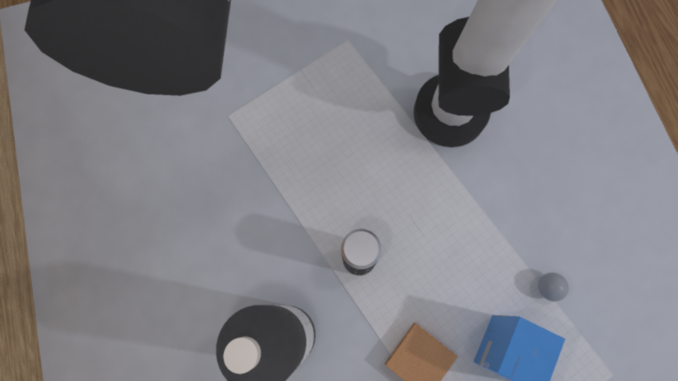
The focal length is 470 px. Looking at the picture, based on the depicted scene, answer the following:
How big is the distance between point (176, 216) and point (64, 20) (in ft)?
1.896

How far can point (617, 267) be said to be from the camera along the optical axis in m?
0.725

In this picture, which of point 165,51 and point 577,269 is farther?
point 577,269

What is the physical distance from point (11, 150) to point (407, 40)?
705 mm

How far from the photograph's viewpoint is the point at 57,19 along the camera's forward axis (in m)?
0.213

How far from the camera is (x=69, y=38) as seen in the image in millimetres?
229

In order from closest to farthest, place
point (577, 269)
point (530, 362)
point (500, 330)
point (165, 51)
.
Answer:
point (165, 51)
point (530, 362)
point (500, 330)
point (577, 269)

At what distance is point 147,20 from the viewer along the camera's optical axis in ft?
0.688

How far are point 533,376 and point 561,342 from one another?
5.7 centimetres

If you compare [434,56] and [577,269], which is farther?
[434,56]

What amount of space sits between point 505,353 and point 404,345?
0.490ft

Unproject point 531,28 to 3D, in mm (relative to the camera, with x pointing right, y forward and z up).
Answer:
(204, 493, 172)

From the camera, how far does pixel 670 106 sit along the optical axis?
1584 millimetres

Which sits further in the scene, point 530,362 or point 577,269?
point 577,269

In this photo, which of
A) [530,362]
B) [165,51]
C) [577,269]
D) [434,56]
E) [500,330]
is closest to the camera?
[165,51]

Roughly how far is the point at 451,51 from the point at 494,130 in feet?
0.722

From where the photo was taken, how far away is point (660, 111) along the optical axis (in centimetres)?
158.0

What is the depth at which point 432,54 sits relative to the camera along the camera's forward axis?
822 mm

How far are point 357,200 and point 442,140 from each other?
16.8 centimetres

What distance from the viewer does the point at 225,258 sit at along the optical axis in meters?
0.743

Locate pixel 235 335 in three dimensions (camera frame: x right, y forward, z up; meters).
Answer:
(-0.099, 0.447, -0.139)

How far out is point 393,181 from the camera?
30.13 inches

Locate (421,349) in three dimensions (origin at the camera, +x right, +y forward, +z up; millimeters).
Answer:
(119, 676, -231)
